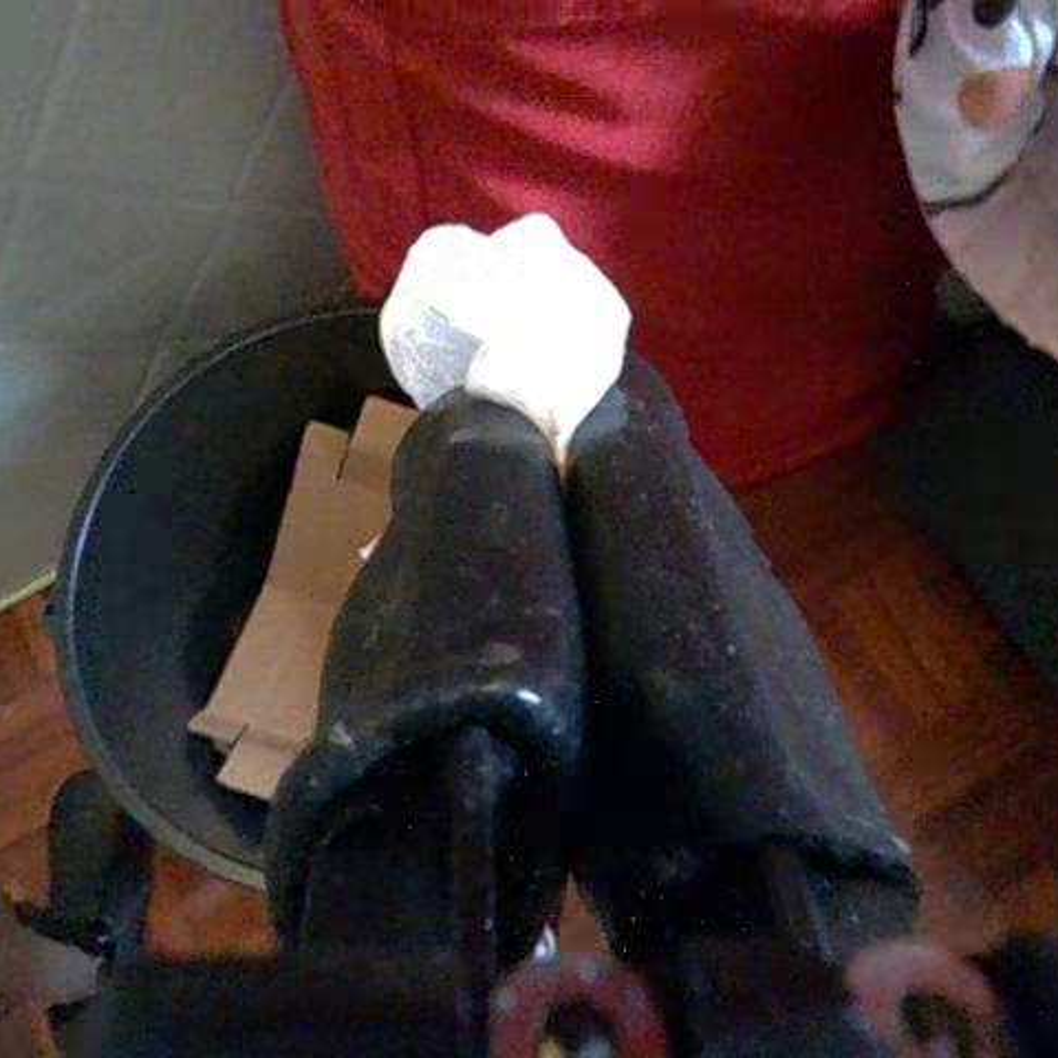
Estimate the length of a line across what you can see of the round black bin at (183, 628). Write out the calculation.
Real span ≈ 24.8 cm
Endpoints: (130, 822), (269, 323)
Span in pixels = √((269 − 130)² + (822 − 323)²) = 518 px
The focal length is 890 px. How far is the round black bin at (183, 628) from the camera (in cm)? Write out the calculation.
Depth = focal length × real span / span in pixels = 890 × 24.8 / 518 = 42.6 cm
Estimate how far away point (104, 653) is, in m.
0.444
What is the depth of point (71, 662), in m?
0.421
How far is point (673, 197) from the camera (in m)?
0.392
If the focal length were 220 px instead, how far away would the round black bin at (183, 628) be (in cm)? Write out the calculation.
Depth = focal length × real span / span in pixels = 220 × 24.8 / 518 = 10.5 cm
